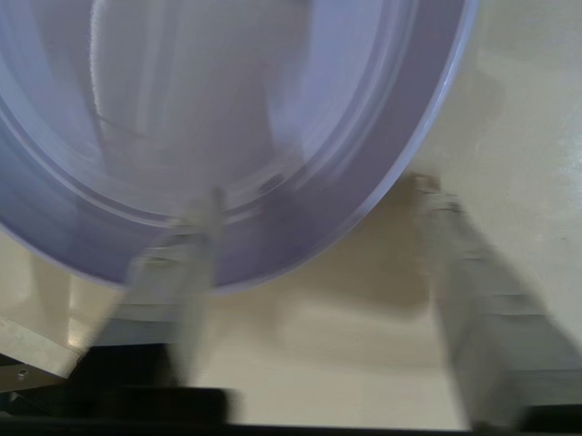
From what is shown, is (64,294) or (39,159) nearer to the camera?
(39,159)

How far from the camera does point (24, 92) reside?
14.8 cm

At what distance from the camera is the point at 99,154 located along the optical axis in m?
0.150

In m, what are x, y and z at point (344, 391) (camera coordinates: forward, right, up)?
(0.164, 0.023, -0.073)

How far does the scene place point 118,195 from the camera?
150mm

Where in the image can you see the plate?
(171,121)

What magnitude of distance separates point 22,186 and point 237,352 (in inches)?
4.30

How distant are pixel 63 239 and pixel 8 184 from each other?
1.16 inches

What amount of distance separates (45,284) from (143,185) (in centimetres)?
9.0

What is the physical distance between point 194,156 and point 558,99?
0.116 meters

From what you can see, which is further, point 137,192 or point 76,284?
point 76,284

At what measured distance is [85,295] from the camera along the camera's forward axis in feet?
0.619

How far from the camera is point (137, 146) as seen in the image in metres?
0.147

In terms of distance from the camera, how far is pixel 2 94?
0.146 meters

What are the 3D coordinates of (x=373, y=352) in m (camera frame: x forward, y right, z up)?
(0.154, 0.033, -0.053)

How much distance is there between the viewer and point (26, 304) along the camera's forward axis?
0.199 meters

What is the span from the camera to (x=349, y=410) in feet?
0.543
